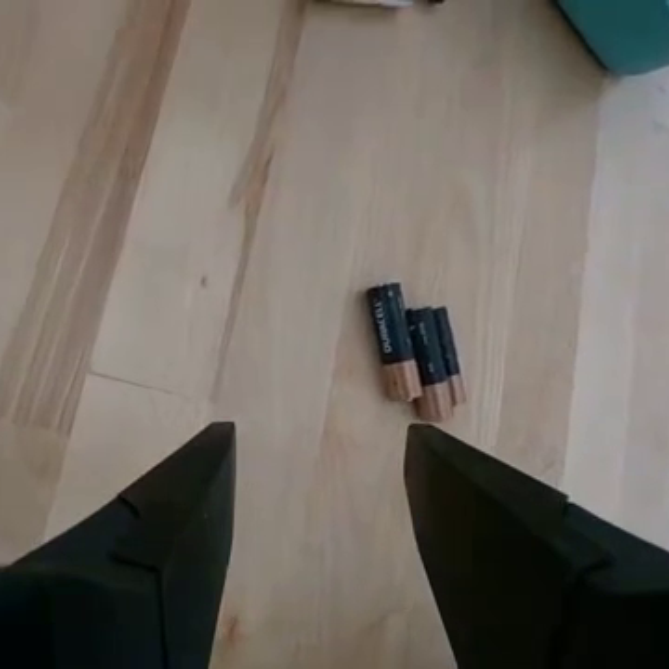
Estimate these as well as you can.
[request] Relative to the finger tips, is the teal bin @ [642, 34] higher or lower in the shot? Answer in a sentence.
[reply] The teal bin @ [642, 34] is higher in the shot.
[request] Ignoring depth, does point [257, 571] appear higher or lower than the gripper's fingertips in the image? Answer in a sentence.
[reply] In the image, point [257, 571] appears lower than the gripper's fingertips.
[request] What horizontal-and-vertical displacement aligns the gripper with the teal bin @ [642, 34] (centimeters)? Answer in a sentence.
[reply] Getting the TCP in line with the teal bin takes 18.2 cm right and 9.5 cm up.
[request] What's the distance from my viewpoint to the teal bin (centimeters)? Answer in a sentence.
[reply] The camera is separated from the teal bin by 30.7 cm.
